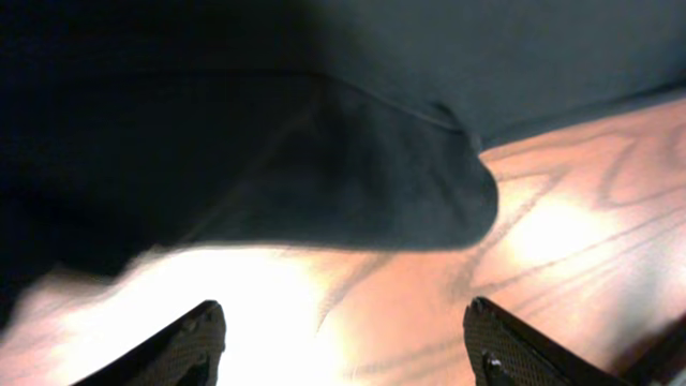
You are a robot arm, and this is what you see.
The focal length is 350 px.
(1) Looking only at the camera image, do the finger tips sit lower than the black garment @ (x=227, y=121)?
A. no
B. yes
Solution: B
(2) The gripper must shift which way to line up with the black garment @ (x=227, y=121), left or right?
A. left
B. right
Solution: A
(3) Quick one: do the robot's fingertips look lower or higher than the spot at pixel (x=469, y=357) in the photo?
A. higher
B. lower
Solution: A
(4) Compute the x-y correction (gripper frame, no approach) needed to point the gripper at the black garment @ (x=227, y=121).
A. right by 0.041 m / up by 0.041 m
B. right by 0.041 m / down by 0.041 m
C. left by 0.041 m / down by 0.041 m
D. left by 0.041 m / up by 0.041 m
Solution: D
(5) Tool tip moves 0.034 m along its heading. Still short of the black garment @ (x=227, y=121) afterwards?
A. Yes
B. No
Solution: A
